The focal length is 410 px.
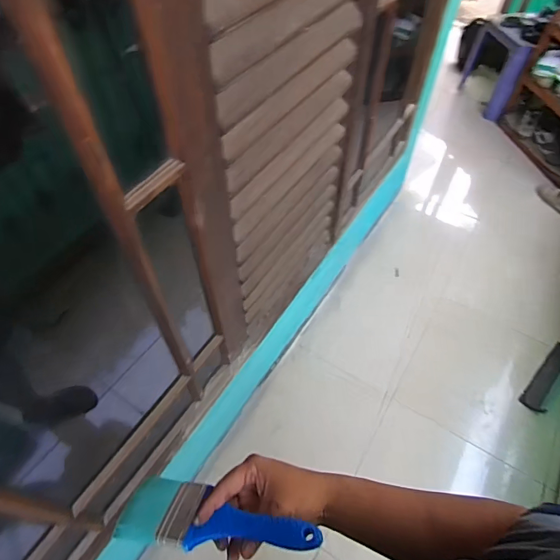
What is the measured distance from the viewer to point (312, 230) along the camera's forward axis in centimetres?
128.3

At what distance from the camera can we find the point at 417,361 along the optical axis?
5.446ft

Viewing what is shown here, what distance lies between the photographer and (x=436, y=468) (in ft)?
4.83

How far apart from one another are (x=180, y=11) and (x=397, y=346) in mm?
1496

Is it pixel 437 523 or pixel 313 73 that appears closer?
pixel 437 523

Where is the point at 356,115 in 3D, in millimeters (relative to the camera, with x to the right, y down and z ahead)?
(216, -461, 1132)

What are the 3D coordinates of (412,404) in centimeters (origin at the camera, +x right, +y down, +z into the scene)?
(51.5, 48.6, 158.3)

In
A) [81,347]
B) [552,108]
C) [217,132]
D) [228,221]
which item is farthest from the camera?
[552,108]

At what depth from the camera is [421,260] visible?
1902mm

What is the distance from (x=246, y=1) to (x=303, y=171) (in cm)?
46.2

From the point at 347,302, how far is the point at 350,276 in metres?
0.14

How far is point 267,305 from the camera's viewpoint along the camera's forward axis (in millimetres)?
1210

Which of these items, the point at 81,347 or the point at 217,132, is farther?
the point at 81,347

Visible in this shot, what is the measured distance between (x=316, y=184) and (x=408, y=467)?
3.585ft

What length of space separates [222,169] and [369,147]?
2.662 feet

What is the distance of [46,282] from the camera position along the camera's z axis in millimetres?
1722

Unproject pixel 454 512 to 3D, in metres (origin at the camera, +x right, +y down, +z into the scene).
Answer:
(0.179, 0.238, 0.417)

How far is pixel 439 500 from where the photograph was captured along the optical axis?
17.00 inches

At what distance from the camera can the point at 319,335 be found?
5.608ft

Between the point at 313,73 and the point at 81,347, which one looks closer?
the point at 313,73

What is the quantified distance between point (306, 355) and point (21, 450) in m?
1.08

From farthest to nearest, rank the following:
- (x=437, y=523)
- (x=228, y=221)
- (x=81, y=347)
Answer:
1. (x=81, y=347)
2. (x=228, y=221)
3. (x=437, y=523)

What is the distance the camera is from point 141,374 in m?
1.61
